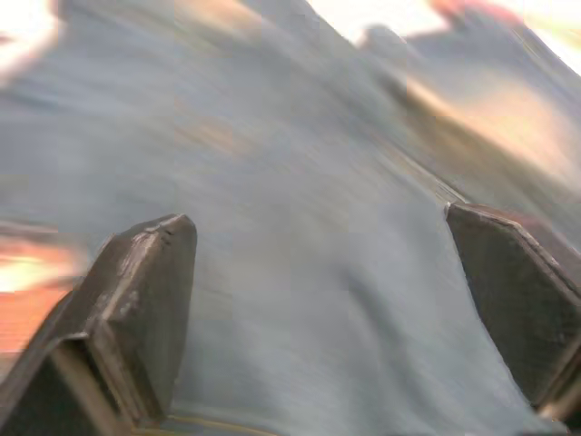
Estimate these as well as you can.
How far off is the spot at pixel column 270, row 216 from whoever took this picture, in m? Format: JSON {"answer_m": 0.186}
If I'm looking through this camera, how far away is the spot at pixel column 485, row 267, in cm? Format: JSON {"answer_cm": 8.2}
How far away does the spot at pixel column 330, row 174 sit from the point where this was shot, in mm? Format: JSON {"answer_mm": 203}
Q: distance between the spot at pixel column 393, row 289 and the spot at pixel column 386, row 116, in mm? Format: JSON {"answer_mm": 120}
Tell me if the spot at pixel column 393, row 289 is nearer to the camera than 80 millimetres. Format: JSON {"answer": false}
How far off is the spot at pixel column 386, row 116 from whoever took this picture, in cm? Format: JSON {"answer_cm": 22.9}
